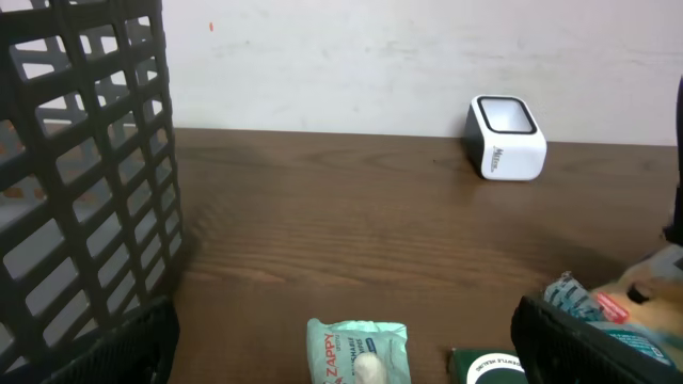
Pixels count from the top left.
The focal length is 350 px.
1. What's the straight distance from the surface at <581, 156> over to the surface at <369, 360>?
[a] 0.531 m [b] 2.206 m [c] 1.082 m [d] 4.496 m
[a]
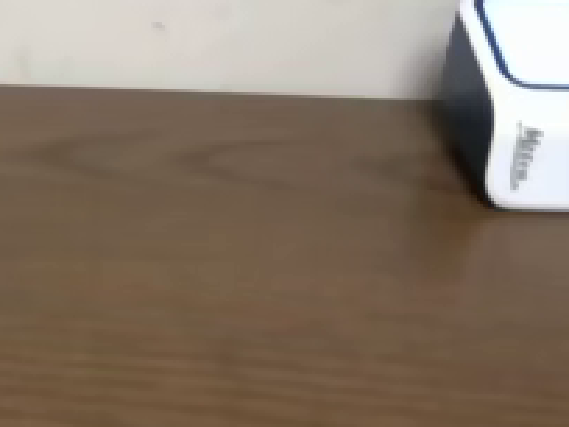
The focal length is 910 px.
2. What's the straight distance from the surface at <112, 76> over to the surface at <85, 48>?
0.026 m.
